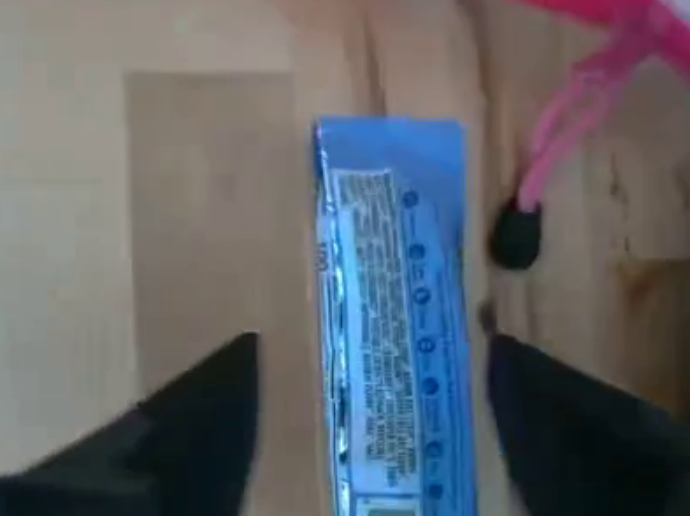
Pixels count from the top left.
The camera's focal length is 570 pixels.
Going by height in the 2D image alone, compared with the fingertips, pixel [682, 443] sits lower.
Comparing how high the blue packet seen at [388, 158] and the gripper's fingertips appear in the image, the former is higher.
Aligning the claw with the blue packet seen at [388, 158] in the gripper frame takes 0.2 inches to the right and 1.3 inches up.
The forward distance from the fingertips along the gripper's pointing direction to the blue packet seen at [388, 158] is 1.5 inches.
